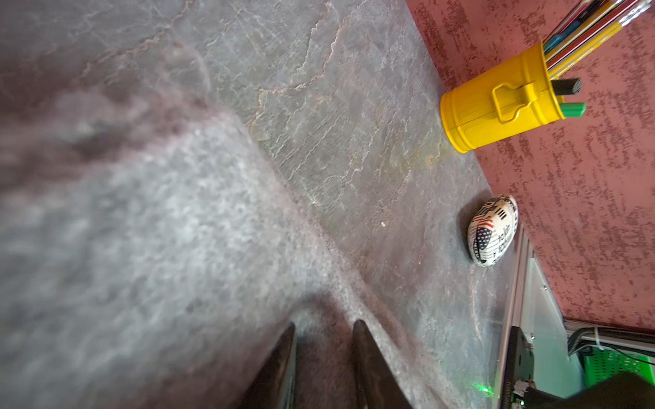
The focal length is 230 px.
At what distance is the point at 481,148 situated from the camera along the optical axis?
44.5 centimetres

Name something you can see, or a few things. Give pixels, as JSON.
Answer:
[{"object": "scarf", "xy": [141, 230]}]

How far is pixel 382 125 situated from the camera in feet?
0.812

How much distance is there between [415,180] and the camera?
266 mm

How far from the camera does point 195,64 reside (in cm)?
14.1

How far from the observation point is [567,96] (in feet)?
1.102

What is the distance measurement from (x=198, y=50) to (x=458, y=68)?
16.55 inches

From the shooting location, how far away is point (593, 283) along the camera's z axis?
1.518 feet

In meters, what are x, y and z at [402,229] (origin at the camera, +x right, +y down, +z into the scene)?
(0.079, 0.026, 0.237)

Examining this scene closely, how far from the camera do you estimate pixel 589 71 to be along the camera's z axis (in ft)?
1.024

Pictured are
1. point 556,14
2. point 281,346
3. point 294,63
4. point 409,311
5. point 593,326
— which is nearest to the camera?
point 281,346

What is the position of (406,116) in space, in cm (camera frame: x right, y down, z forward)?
(9.9, -9.9, 28.0)

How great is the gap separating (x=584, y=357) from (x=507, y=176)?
48.3 centimetres

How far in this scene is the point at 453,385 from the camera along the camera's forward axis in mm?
244

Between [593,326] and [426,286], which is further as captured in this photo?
[593,326]

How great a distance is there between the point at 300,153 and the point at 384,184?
9.8cm

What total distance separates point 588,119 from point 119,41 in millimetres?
545

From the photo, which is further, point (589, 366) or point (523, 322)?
point (589, 366)
